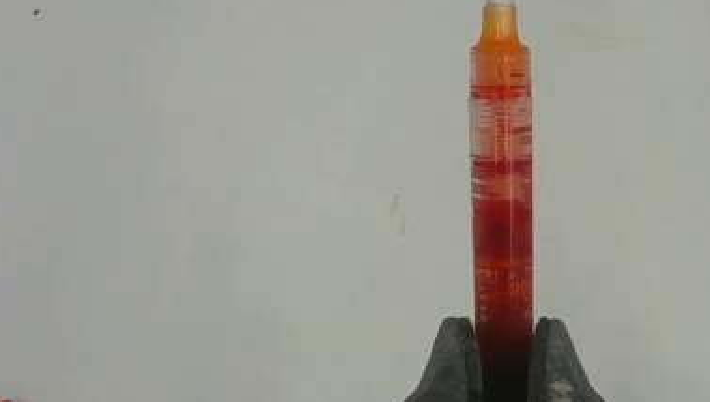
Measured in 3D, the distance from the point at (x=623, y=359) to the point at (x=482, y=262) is 0.322 m.
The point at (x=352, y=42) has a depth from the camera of 0.538 m.
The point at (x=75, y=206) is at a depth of 0.475 m.
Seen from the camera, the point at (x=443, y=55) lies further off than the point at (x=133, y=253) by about 0.073 m.
